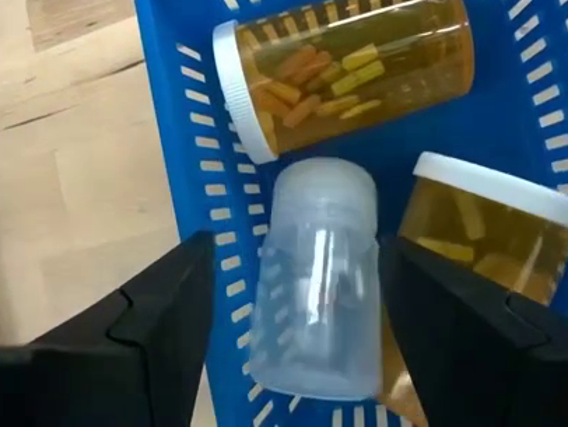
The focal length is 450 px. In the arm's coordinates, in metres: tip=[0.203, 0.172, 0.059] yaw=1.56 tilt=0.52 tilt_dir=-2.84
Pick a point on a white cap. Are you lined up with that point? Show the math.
White cap: pixel (502, 188)
Spot straight below the gripper: (309, 254)
Error right in the picture ≈ 0.053 m
Error up in the picture ≈ 0.018 m
Picture right, in the arm's axes = (cos(yaw), sin(yaw)) = (cos(1.56), sin(1.56)) = (0.011, 1.000)
Picture up, in the arm's axes = (-sin(yaw), cos(yaw)) = (-1.000, 0.011)
Move = error right × picture right + error up × picture up = 0.053 × (0.011, 1.000) + 0.018 × (-1.000, 0.011) = (-0.017, 0.053) m
Target = tip + move = (0.203, 0.172) + (-0.017, 0.053) = (0.186, 0.225) m
Distance to move = √((-0.017)² + 0.053²) = 0.056 m
Lined up (within 0.02 m)? 0.056 ≥ 0.02, so no
